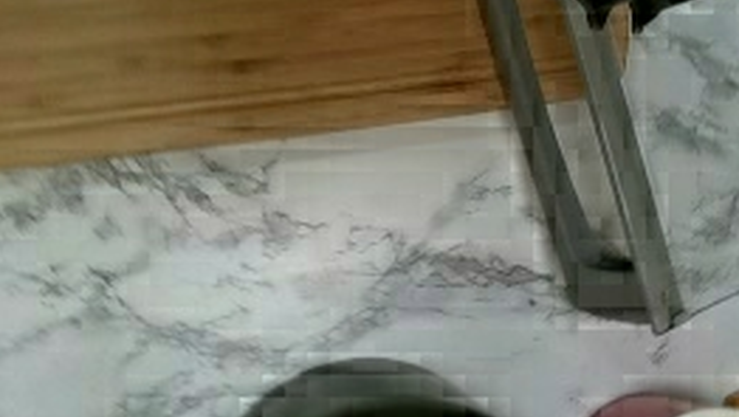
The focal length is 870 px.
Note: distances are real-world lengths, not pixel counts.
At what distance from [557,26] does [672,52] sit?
83 millimetres

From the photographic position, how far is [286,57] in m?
0.45

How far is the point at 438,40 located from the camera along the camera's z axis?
462mm

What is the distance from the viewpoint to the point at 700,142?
1.637 feet

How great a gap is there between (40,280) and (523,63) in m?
0.27

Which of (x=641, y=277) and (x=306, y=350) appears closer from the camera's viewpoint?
(x=641, y=277)

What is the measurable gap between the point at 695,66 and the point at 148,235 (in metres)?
0.32

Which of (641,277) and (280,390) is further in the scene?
(280,390)

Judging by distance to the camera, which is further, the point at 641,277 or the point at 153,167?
the point at 153,167

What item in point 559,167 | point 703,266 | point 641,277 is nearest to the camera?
point 641,277

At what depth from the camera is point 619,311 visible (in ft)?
1.39

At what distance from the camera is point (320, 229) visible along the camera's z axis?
471 mm

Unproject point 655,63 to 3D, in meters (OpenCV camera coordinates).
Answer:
(0.169, -0.086, 0.497)

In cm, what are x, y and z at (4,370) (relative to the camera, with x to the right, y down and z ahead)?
(-17.5, 7.8, 45.0)

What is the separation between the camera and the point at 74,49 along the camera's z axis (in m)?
0.44

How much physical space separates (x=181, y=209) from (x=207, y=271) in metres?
0.03

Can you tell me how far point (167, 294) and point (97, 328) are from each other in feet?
0.12

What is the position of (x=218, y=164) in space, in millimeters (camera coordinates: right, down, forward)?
(-78, -23, 465)

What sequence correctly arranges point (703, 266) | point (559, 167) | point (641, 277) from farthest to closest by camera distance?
point (703, 266) > point (559, 167) > point (641, 277)

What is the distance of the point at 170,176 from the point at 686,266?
0.29 metres

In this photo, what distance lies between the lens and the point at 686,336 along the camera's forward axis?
494 mm

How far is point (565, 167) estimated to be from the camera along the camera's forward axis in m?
0.45

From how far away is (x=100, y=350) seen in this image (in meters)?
0.46
